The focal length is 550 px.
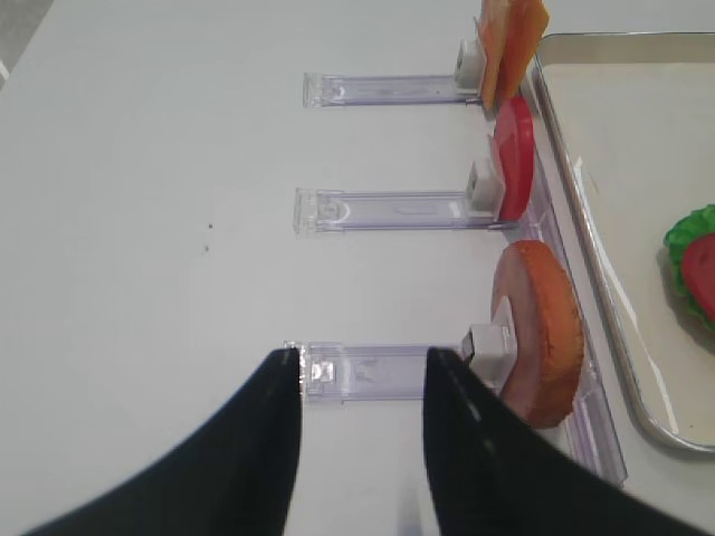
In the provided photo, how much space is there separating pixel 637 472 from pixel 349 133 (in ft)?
0.992

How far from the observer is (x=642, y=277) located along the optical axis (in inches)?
13.59

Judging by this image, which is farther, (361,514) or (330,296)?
(330,296)

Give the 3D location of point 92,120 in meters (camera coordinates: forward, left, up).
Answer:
(0.464, 0.224, 0.103)

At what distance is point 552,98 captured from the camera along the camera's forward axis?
43.8cm

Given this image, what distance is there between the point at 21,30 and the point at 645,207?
198.9cm

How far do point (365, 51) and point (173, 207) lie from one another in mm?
229

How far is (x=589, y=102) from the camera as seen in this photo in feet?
1.447

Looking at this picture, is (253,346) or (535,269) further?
(253,346)

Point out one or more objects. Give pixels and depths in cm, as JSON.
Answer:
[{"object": "holder", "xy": [381, 369], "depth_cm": 32.7}]

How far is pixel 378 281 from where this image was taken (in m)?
0.363

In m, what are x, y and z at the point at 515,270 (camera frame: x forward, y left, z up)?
(0.266, -0.076, -0.014)

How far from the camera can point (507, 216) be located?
0.362 meters

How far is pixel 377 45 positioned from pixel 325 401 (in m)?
0.337

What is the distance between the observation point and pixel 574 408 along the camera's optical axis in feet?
0.987

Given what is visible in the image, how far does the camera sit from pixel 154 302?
1.190ft

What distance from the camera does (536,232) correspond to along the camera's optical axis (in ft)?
1.209

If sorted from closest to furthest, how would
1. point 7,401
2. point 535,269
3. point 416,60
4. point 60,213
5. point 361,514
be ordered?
point 535,269 → point 361,514 → point 7,401 → point 60,213 → point 416,60
